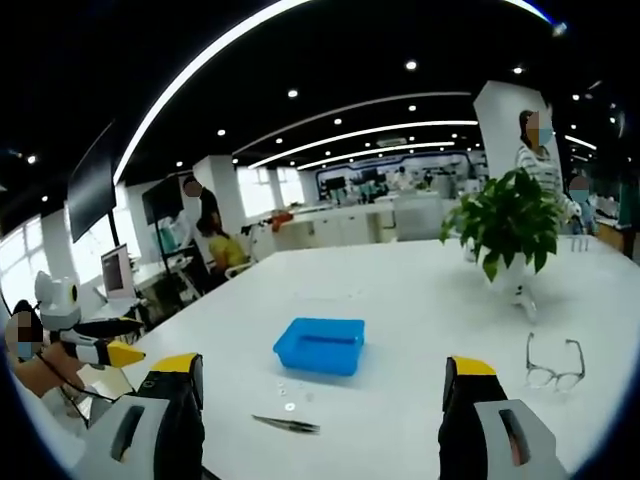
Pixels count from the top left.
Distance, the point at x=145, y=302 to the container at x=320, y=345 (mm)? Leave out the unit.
3193

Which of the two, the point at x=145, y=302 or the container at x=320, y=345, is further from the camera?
point at x=145, y=302

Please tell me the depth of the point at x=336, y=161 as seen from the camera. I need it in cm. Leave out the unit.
526.4

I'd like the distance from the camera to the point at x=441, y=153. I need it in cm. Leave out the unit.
444.3

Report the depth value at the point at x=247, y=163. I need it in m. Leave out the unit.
5.019

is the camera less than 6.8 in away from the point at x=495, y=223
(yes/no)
no

